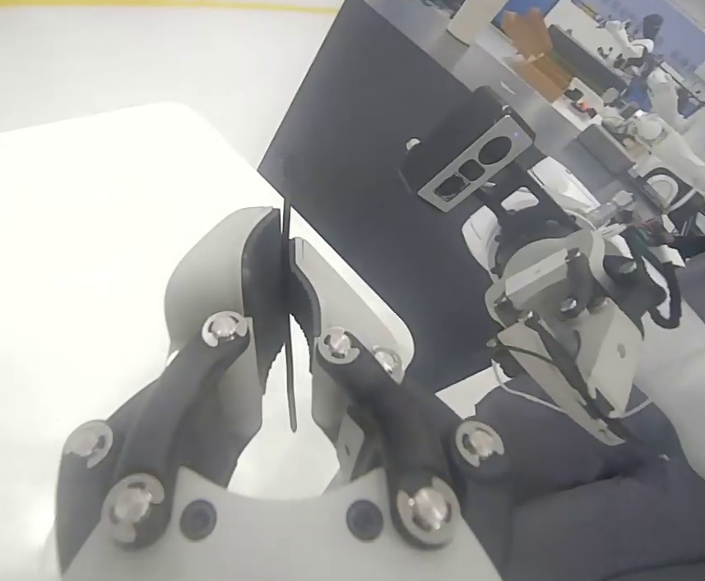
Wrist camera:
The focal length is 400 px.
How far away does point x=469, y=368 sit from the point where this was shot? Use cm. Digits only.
96.2

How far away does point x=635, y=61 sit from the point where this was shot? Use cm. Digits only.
361.8

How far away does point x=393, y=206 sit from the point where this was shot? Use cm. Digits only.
84.2

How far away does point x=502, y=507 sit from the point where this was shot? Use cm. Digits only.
7.2

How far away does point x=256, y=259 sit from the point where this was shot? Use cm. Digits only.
11.3

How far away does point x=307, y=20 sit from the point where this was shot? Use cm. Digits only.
279.7

